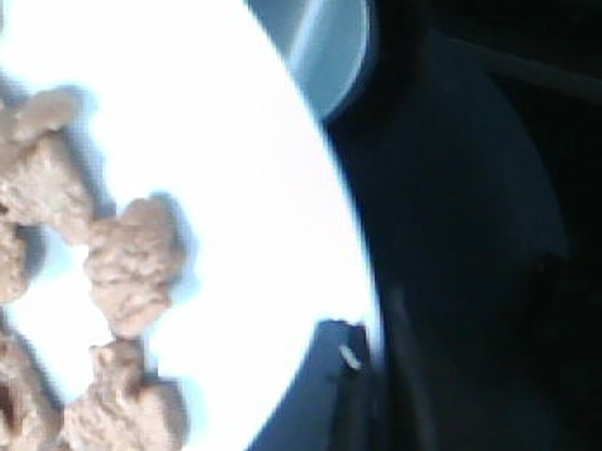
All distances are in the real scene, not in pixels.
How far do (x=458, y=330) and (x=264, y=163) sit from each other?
0.055 metres

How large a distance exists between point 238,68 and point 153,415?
0.061 m

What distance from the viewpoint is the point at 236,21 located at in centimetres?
12.4

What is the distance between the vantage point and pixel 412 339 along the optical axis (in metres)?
0.106

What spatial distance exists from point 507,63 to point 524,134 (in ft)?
0.047

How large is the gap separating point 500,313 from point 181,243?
0.061 meters

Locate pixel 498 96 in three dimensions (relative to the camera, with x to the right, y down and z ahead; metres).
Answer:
(0.038, -0.025, 0.160)

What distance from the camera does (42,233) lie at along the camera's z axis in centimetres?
16.0

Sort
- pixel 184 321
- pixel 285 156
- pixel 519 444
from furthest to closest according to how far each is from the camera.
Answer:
1. pixel 184 321
2. pixel 285 156
3. pixel 519 444

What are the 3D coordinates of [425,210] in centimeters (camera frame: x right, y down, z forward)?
(2.5, -0.3, 16.8)

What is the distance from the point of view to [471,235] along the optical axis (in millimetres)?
163

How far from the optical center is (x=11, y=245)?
16.1 cm

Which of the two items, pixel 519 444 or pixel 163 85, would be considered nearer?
pixel 519 444

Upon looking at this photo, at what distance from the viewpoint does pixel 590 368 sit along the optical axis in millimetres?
153

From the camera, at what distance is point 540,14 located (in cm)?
15.6

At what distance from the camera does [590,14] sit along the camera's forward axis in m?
0.152

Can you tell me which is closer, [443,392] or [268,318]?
[443,392]

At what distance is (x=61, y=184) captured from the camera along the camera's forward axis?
0.502 feet

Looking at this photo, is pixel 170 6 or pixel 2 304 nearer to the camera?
pixel 170 6

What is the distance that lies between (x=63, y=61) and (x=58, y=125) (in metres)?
0.011

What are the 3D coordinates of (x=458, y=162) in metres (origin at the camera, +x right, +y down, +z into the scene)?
(0.031, -0.012, 0.164)

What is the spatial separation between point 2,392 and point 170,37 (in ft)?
0.247

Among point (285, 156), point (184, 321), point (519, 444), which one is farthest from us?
point (184, 321)
